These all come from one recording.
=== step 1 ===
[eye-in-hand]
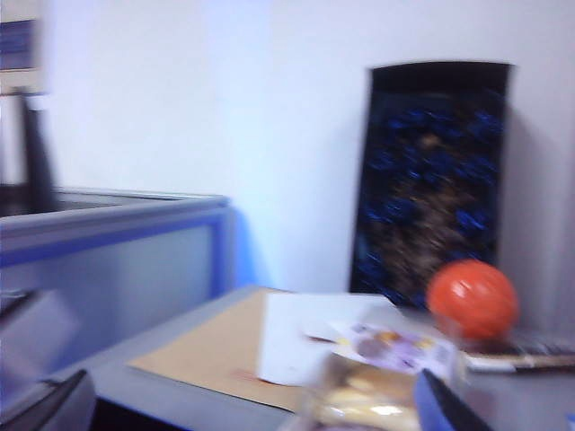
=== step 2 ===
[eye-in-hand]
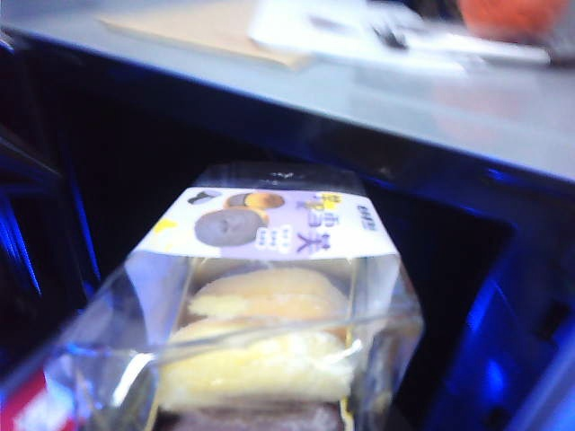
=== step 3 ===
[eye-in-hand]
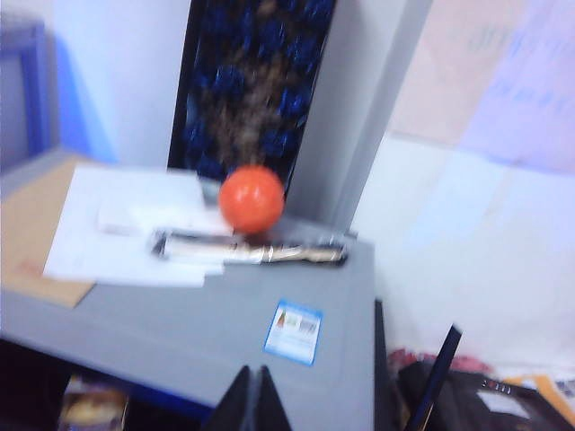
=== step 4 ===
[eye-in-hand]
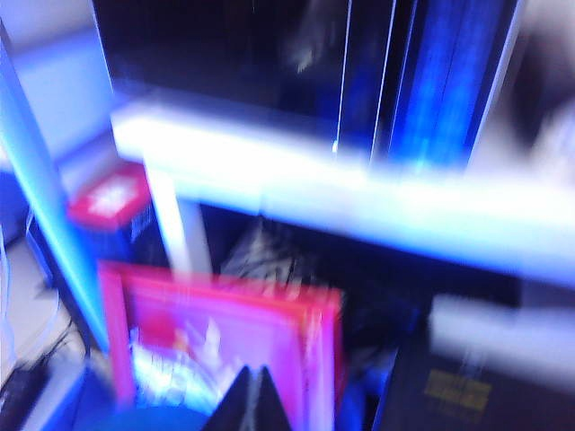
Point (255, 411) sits 0.080 m from the camera.
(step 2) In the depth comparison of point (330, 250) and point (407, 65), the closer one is point (330, 250).
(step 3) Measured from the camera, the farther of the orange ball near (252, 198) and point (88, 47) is point (88, 47).
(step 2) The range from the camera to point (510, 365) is 0.212 m.
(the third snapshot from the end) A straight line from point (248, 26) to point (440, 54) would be 0.138 m long.
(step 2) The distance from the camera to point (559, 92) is 0.243 m.
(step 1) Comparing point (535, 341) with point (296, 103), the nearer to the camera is point (535, 341).
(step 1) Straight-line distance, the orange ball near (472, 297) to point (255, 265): 0.568 m.
